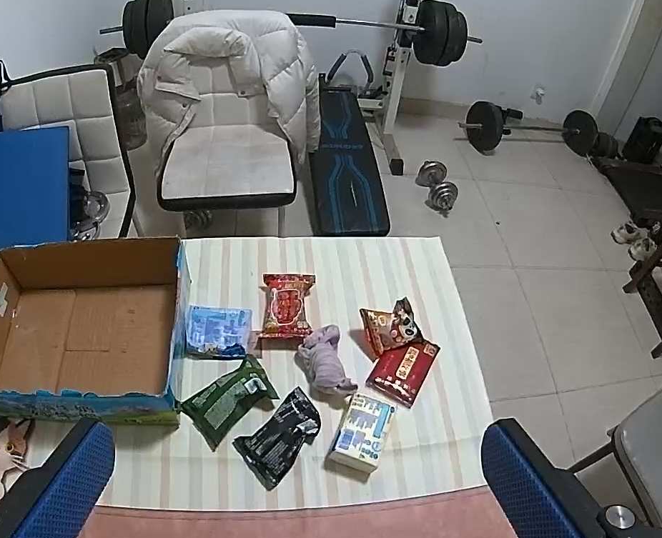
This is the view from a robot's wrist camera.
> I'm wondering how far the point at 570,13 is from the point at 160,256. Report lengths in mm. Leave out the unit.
2318
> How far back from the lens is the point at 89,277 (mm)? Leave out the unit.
618
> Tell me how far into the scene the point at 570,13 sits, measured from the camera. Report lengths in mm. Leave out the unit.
1761
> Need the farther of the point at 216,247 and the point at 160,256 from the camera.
point at 216,247
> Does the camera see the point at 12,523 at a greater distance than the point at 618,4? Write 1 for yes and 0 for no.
0
